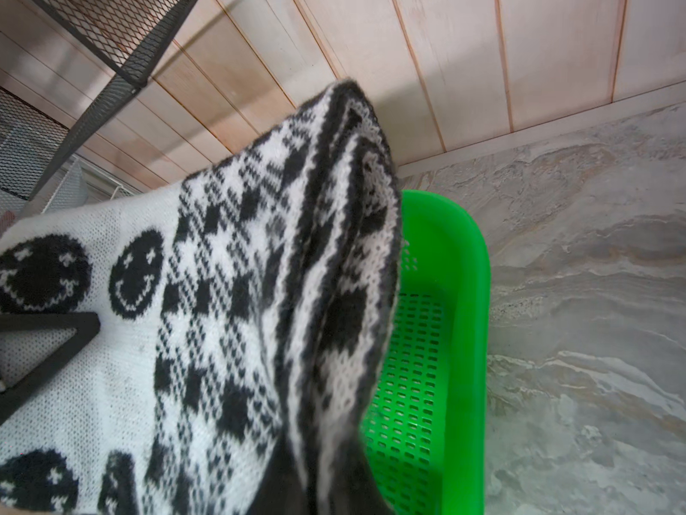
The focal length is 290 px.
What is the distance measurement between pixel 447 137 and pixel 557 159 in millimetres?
114

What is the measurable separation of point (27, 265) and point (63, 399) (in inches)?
3.63

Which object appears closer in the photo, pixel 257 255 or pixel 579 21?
pixel 257 255

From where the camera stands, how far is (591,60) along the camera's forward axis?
0.850 ft

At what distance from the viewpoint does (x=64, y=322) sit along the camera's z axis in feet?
0.634

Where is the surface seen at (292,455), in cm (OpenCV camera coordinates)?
(-1.2, 4.3, 6.7)

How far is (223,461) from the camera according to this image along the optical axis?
0.446 feet

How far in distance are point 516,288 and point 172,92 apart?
1.482 feet

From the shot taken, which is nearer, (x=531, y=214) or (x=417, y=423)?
(x=417, y=423)

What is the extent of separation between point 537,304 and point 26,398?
0.365 meters

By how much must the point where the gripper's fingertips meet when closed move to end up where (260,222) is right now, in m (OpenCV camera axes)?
(-0.035, -0.066, 0.042)

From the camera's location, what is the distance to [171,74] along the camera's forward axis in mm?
344

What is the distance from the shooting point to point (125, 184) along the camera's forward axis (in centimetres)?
52.4

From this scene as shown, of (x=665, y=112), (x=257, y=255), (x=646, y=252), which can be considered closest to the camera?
(x=257, y=255)

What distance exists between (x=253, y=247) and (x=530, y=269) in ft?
0.752

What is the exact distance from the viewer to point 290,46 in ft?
0.961

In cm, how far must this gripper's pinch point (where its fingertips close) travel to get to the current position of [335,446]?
3.3

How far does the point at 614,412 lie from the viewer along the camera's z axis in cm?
19.6

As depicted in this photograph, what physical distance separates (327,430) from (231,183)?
13.3 centimetres

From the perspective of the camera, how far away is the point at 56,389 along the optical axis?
19.2cm

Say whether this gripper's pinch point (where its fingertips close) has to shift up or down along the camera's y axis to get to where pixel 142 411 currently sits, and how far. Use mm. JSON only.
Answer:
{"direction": "down", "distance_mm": 46}

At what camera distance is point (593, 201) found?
247mm

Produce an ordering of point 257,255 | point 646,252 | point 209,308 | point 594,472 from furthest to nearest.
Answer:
point 646,252 → point 594,472 → point 209,308 → point 257,255

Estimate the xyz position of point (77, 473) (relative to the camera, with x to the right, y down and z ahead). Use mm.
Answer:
(-188, 143, 192)

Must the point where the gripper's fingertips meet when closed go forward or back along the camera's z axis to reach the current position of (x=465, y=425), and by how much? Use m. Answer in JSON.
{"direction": "forward", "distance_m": 0.056}

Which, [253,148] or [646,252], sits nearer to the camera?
[253,148]

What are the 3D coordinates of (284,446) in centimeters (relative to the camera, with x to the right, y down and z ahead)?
(-1.5, 4.4, 7.2)
